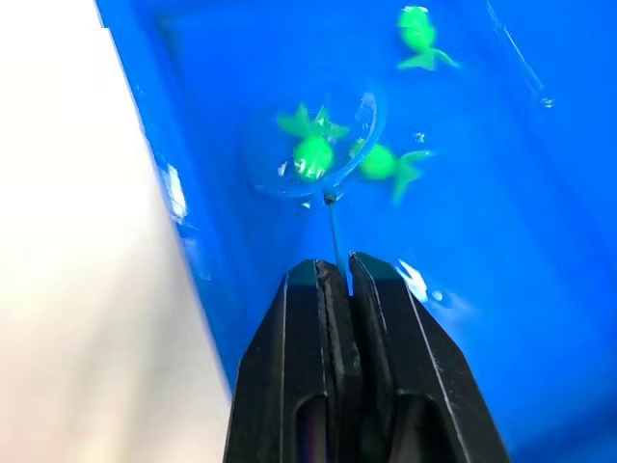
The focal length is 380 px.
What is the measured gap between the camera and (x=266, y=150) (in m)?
0.17

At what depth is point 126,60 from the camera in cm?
12.3

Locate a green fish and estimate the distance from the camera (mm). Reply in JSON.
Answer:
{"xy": [313, 155], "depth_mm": 170}

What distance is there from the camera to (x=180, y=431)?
0.16 metres

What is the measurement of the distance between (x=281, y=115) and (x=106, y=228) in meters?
0.10

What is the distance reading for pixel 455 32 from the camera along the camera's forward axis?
0.663 feet

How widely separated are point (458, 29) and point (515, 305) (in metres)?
0.15

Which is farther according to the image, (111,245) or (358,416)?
(111,245)

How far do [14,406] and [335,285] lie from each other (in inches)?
6.45

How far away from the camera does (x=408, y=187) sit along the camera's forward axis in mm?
177

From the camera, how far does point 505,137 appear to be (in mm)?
190

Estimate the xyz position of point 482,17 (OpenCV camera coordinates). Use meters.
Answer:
(0.095, -0.115, 0.202)

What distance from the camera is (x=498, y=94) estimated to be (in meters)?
0.20

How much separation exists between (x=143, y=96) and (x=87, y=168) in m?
0.09

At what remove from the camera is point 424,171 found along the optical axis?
180mm

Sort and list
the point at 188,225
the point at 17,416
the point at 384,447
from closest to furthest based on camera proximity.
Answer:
1. the point at 384,447
2. the point at 188,225
3. the point at 17,416

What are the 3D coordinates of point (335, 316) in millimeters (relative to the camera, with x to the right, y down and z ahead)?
(5, 16, 69)

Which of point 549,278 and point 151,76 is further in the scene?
point 549,278
